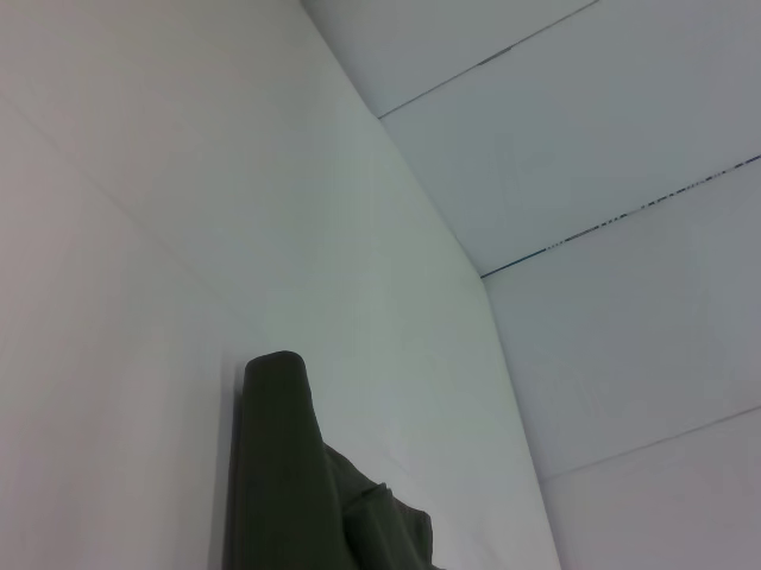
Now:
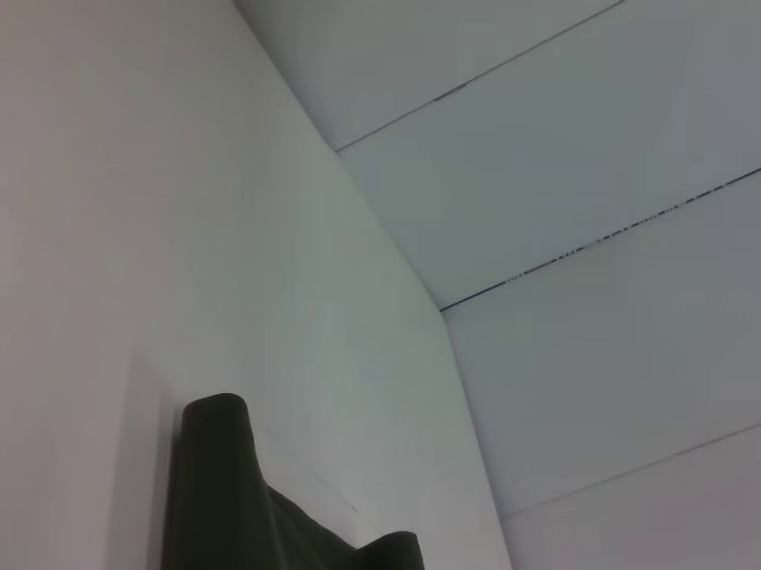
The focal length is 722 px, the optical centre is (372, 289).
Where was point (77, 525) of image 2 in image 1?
[154, 471]
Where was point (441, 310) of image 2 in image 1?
[482, 277]
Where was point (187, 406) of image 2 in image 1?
[248, 363]
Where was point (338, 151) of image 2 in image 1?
[380, 118]
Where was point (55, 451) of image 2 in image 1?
[132, 404]
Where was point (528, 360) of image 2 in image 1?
[569, 327]
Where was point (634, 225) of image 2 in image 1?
[680, 191]
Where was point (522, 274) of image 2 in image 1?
[564, 241]
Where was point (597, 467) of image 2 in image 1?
[637, 433]
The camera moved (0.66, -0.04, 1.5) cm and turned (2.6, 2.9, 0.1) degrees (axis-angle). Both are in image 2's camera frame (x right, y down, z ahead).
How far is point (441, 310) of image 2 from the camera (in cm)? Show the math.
Same point in image 1: (482, 277)
Lens distortion: small
Without the rotation = (482, 277) rotated by (-2.6, -2.9, -0.1) degrees = (445, 310)
Parallax in x = 445 - 441 = 4 px, too small to triangulate
Depth ≈ 123.5 cm
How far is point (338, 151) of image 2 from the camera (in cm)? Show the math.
Same point in image 1: (380, 118)
Lens distortion: small
Without the rotation = (380, 118) rotated by (-2.6, -2.9, -0.1) degrees = (343, 152)
Parallax in x = 343 - 338 = 5 px, too small to triangulate
Depth ≈ 98.1 cm
